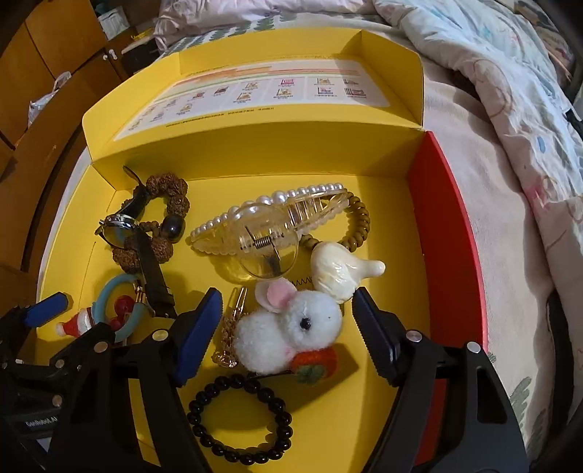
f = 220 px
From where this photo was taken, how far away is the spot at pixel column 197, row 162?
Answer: 17.5 centimetres
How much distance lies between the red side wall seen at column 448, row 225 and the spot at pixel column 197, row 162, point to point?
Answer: 19.1 centimetres
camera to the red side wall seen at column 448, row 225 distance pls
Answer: 10.6 centimetres
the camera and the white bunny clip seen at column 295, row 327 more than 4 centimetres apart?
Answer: yes
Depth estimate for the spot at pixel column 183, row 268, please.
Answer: 15.3 centimetres
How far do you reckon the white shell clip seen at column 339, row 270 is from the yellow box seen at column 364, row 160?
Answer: 9.9 centimetres
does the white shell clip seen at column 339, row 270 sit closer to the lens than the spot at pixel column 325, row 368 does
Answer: no
